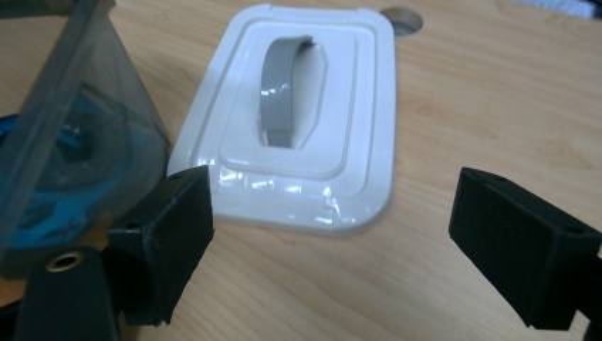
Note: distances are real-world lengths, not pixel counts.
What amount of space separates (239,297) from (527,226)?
0.169 metres

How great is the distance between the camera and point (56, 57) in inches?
4.86

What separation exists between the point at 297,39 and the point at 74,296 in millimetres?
242

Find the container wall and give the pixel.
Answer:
(64, 128)

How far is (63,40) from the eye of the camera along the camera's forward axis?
12.9cm

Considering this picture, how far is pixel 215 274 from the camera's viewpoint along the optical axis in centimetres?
20.3

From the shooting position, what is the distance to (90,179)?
161mm

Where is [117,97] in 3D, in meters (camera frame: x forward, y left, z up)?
(0.190, 0.114, 0.045)

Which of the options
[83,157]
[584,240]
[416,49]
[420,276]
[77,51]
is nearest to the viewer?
[584,240]

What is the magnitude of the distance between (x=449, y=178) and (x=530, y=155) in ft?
0.225

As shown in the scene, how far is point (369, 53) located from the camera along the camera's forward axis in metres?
0.290

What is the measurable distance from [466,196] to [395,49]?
0.828ft

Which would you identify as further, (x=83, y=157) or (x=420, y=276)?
(x=420, y=276)

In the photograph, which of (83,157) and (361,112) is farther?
(361,112)

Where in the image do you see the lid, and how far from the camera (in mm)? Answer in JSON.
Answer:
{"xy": [298, 121], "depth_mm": 250}

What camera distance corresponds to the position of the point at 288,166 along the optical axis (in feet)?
0.754

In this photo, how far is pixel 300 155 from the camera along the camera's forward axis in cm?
23.4

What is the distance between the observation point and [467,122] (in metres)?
0.254

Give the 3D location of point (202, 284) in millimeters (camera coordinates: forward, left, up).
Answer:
(200, 64, -75)
